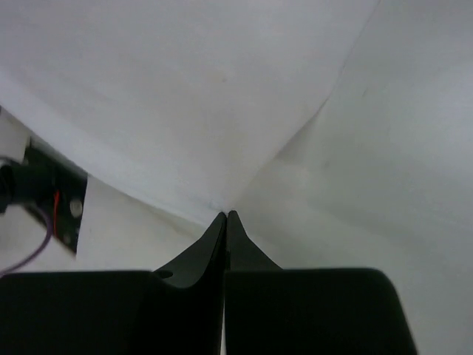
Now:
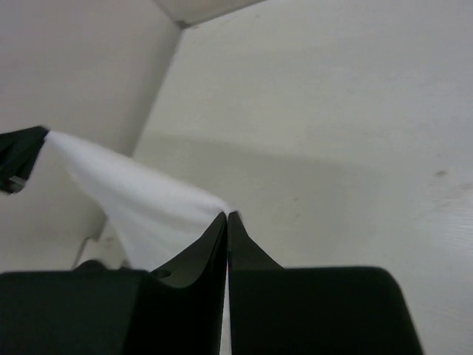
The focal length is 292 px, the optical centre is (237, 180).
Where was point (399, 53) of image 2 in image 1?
out of view
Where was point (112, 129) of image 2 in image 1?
out of view
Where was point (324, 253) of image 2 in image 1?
[282, 124]
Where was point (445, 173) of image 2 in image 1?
out of view
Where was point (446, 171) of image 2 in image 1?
out of view
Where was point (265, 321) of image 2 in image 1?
on the gripper
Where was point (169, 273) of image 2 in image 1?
on the gripper
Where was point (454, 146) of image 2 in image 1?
out of view
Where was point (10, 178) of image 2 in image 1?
moved
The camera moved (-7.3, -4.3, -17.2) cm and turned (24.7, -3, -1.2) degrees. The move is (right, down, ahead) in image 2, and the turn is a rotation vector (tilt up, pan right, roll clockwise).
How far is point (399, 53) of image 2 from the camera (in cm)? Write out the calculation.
In image 1: out of view, so can't triangulate
Estimated depth ≈ 45.3 cm
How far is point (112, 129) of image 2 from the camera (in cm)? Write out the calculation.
In image 1: out of view, so can't triangulate
Estimated depth ≈ 83.0 cm
